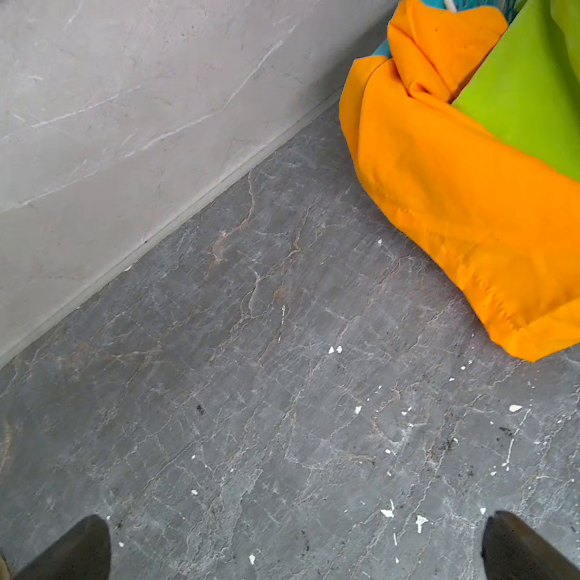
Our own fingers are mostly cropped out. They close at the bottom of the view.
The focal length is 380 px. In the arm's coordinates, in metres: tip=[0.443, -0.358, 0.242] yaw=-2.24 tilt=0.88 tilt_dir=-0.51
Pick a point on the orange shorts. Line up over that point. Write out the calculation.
Orange shorts: at (490, 218)
Going straight down, the gripper lands at: (346, 513)
Gap right in the picture: about 0.115 m
Gap up in the picture: about 0.177 m
Picture right, in the arm's axes = (cos(yaw), sin(yaw)) = (cos(-2.24), sin(-2.24)) = (-0.620, -0.784)
Picture up, in the arm's axes = (-sin(yaw), cos(yaw)) = (0.784, -0.620)
Move = gap right * picture right + gap up * picture up = 0.115 * (-0.620, -0.784) + 0.177 * (0.784, -0.620) = (0.067, -0.200) m
New position = tip + move = (0.443, -0.358) + (0.067, -0.200) = (0.510, -0.558) m
Length of the move = sqrt(0.067^2 + (-0.200)^2) = 0.211 m
Lined up before moving (within 0.02 m)? 0.211 >= 0.02, so no
